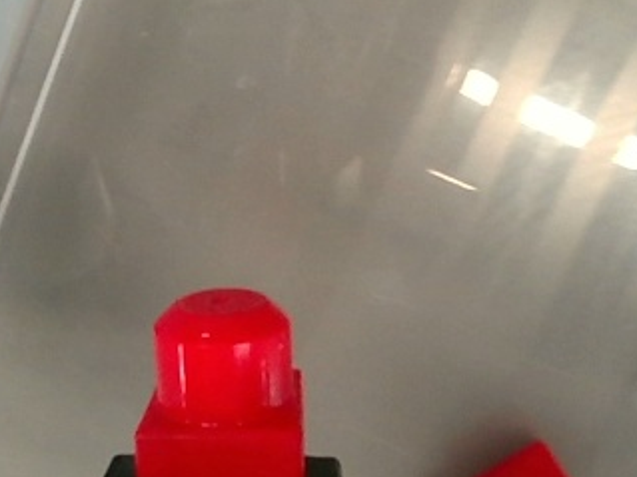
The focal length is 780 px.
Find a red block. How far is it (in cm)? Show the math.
Position in the image: (218, 432)
Edge pixels: (136, 450), (302, 450)
Size in pixels = 302 - 136 = 166 px
Physical size ~ 3.0 cm
Depth = focal length * physical size / size in pixels = 780 * 3.0 / 166 = 14.1 cm
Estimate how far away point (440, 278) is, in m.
0.279
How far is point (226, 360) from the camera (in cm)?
14.2
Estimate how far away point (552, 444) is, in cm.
29.5
